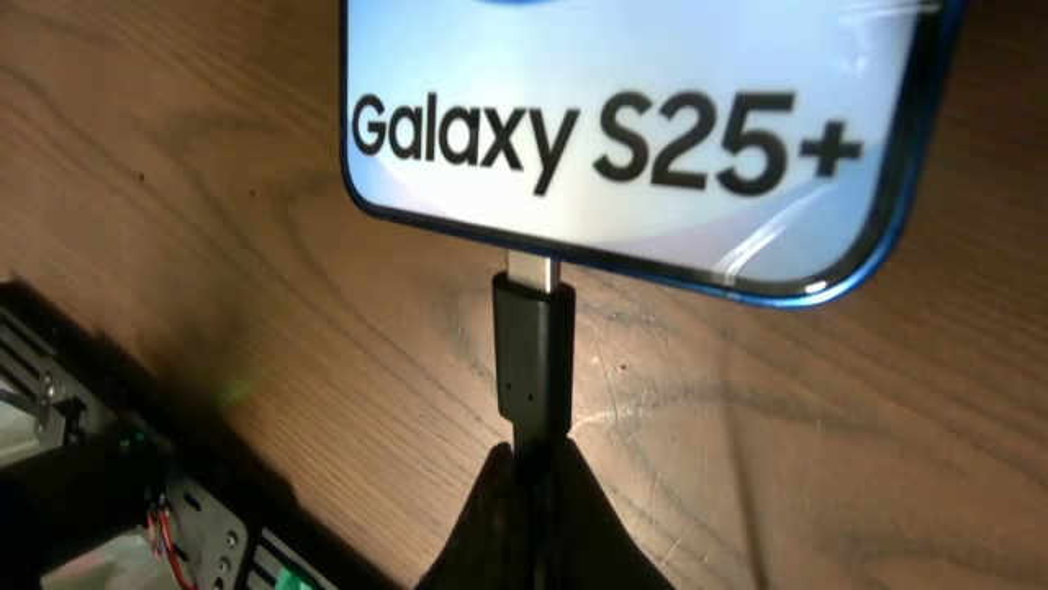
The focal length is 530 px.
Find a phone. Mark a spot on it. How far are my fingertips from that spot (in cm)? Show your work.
Where the fingertips would meet: at (517, 487), depth ~ 9.5 cm
Phone: at (675, 141), depth ~ 5.8 cm
Ahead = object depth - fingertip depth = 5.8 - 9.5 = -3.7 cm
Right of the fingertips ~ 1.7 cm
Down from the fingertips ~ -5.1 cm
Total distance = sqrt(ahead**2 + right**2 + down**2) = sqrt((-3.7)**2 + 1.7**2 + (-5.1)**2) = 6.5 cm
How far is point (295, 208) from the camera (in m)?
0.28
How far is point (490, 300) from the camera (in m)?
0.24
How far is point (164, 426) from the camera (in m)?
0.33
